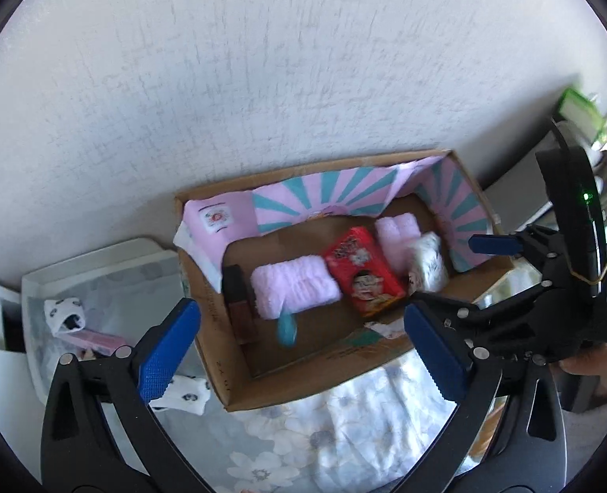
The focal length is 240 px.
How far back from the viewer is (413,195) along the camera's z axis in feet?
1.026

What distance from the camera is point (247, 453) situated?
0.191m

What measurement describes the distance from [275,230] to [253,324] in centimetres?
10.6

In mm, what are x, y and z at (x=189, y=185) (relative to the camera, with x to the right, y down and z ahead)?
(-95, -51, 181)

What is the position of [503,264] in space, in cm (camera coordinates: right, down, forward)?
(22.6, 1.9, 20.4)

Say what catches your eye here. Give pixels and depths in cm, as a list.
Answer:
- cardboard box (240,381): 18.2 cm
- teal tube (286,330): 22.5 cm

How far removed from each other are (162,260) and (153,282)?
0.030 meters

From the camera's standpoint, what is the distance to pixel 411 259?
0.239m

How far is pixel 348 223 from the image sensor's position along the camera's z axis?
0.944 ft

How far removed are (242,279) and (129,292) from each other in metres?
0.156

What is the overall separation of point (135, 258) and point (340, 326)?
262mm

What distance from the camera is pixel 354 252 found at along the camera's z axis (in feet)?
0.789

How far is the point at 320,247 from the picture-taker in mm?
272

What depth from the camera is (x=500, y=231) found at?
20.0 centimetres

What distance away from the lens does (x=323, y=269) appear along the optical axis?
9.80 inches
